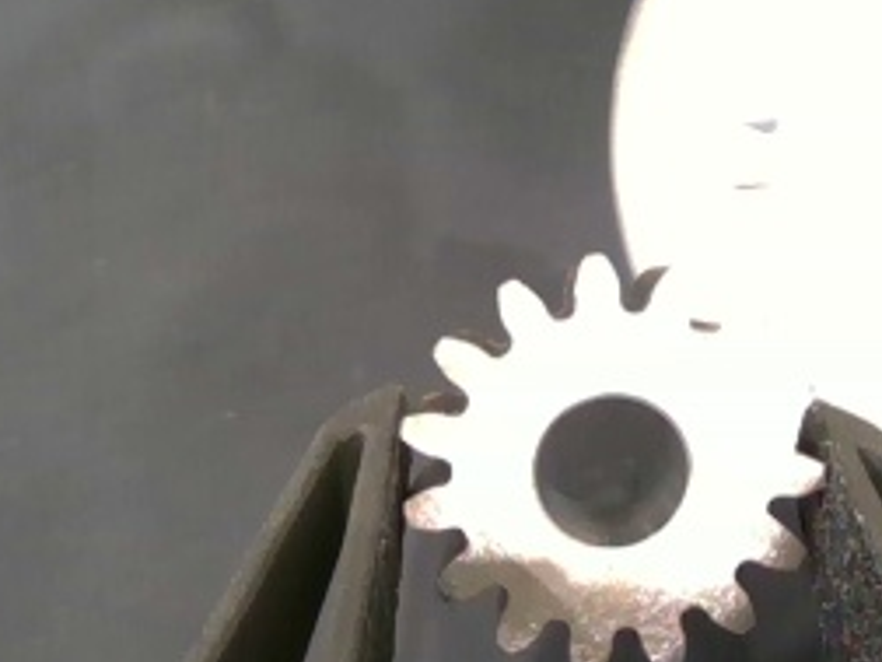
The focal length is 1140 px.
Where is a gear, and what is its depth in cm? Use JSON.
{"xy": [635, 408], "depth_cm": 11.6}
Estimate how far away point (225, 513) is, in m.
0.178
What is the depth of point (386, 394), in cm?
11.1
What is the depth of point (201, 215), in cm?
18.1
